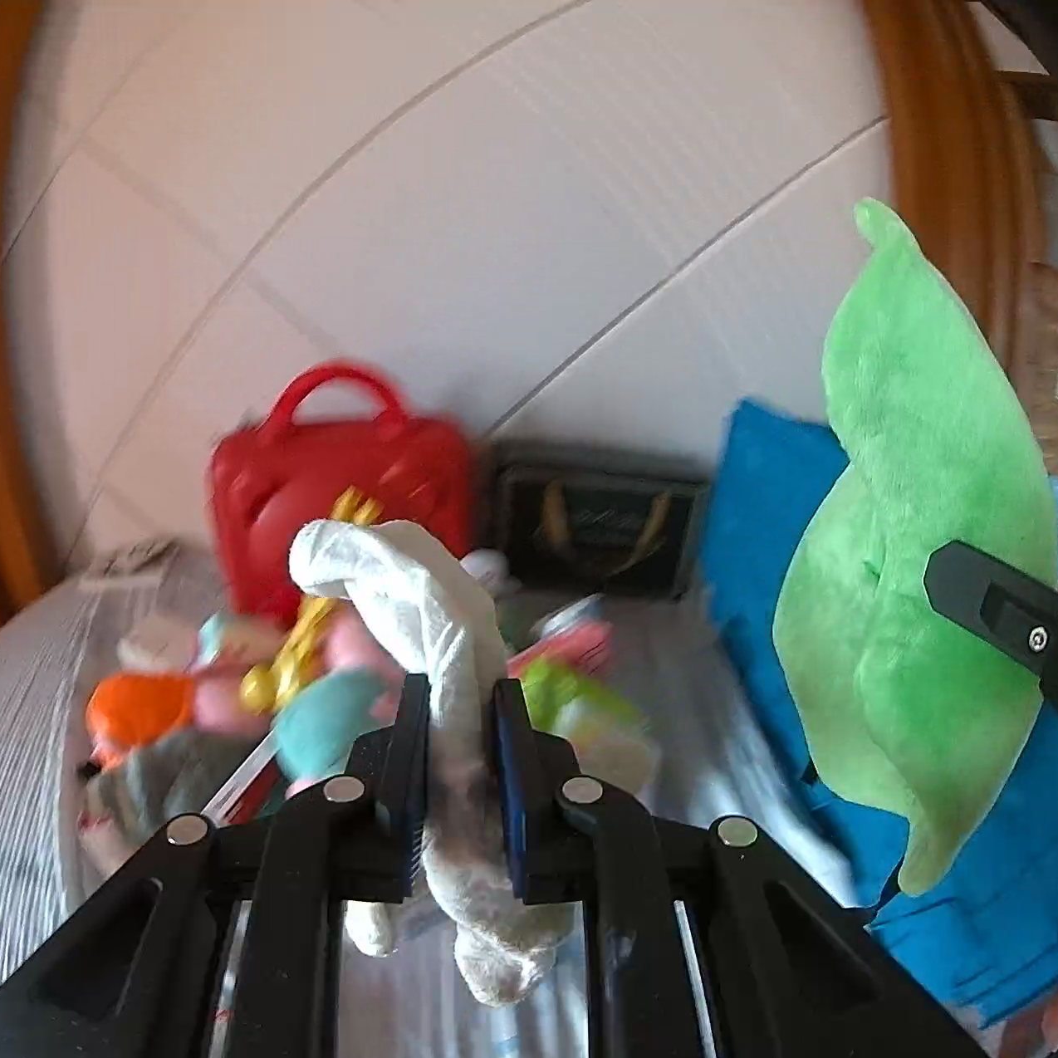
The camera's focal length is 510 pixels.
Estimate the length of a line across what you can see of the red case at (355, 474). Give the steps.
Actual size ≈ 27.3 cm
Edges: (215, 531), (460, 432)
Size in pixels = sqrt((460 - 215)^2 + (531 - 432)^2) = 264 px
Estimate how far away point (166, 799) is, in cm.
30.2
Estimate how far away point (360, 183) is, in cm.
50.0
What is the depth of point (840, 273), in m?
0.555
